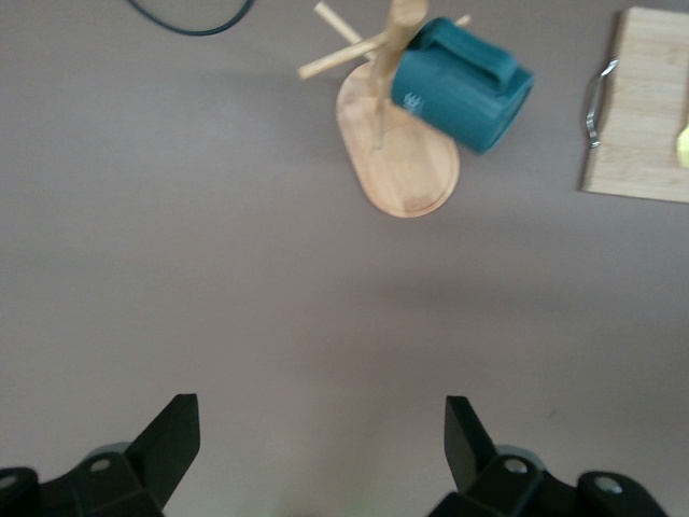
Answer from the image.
Which of pixel 328,92 and the cup near 463,84 is at the greater distance from the camera?
[A] pixel 328,92 [B] the cup near 463,84
Answer:
A
Say how far pixel 124,310 is from the cup near 463,84.
[A] 264 mm [B] 560 mm [C] 384 mm [D] 816 mm
Answer:
B
What is the Euclidean distance between pixel 297,204 and pixel 328,92?
[A] 49 mm [B] 107 mm [C] 158 mm [D] 72 mm
Answer:
C
Need depth of pixel 86,365 from the camera.
[A] 638 mm [B] 216 mm [C] 1097 mm [D] 372 mm
Answer:
A
How far away from the viewer does pixel 418,430 sit?
[A] 213 mm [B] 1210 mm [C] 380 mm [D] 678 mm
Answer:
D
Depth of pixel 483,26 from the viewer?
[A] 841 mm [B] 553 mm [C] 1278 mm [D] 1942 mm
Answer:
B
How far does pixel 124,310 lie from the point of view of this shot?
[A] 129 mm [B] 59 mm [C] 283 mm [D] 622 mm
Answer:
D
Depth to pixel 385,17, please.
[A] 857 mm [B] 548 mm
Answer:
B
